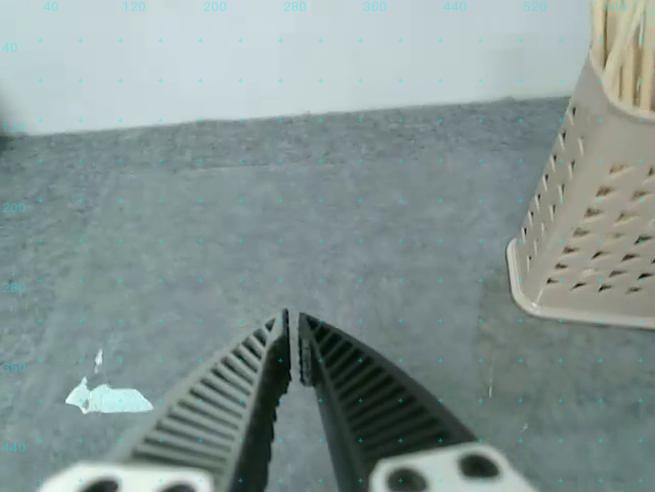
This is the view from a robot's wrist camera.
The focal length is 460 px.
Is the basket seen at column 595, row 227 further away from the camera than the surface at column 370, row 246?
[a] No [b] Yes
a
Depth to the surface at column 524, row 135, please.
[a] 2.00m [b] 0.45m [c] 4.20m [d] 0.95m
b
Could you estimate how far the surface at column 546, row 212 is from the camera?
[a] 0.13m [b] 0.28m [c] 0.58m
b
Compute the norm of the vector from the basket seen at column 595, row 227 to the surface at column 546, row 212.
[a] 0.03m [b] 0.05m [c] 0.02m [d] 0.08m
a
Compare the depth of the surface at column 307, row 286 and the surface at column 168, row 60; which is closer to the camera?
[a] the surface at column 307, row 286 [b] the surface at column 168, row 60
a
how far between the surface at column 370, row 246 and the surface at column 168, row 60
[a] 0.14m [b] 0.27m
b
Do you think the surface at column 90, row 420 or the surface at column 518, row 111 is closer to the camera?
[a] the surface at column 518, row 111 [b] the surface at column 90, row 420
b
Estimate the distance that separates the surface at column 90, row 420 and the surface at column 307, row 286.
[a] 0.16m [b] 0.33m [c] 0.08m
a
